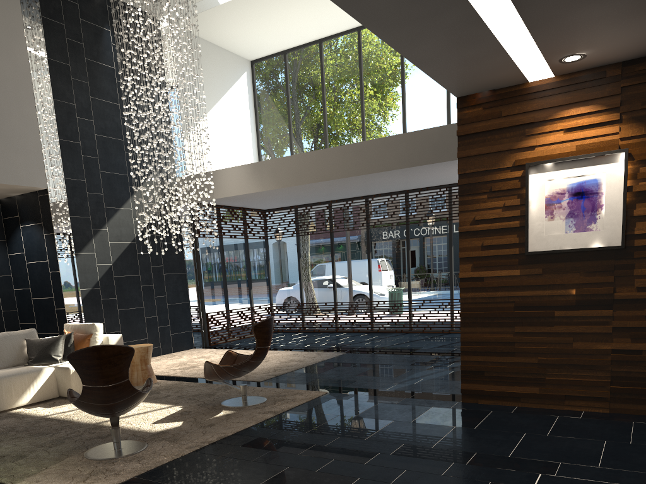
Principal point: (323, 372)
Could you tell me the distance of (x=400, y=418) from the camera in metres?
4.94

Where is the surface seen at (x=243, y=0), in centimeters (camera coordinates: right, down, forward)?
(-135, -630, 920)

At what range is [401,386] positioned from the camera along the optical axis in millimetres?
6265

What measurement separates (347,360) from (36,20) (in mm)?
6614

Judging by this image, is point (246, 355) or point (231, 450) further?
point (246, 355)

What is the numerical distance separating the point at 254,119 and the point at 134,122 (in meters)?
4.37

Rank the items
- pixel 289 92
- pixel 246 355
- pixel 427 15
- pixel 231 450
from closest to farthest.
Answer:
pixel 427 15
pixel 231 450
pixel 246 355
pixel 289 92

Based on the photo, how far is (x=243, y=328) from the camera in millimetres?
11818

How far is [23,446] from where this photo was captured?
476 cm

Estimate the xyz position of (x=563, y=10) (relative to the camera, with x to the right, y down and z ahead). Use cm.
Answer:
(144, -217, 326)

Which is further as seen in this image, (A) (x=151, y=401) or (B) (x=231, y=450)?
(A) (x=151, y=401)

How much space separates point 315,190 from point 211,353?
3524mm

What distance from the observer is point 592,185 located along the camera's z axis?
442 centimetres

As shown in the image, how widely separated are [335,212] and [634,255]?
309 inches

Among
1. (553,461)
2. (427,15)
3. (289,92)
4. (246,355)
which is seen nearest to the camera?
(427,15)

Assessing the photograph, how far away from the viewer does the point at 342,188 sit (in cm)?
979

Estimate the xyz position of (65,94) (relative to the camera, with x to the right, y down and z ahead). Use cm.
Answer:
(-388, -419, 819)

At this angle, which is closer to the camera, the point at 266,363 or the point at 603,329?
the point at 603,329

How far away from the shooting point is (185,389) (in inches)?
266

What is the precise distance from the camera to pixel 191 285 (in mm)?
10595

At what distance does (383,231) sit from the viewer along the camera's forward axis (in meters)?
11.0

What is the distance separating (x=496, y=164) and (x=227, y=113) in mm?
8177

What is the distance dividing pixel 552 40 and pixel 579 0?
0.57 m
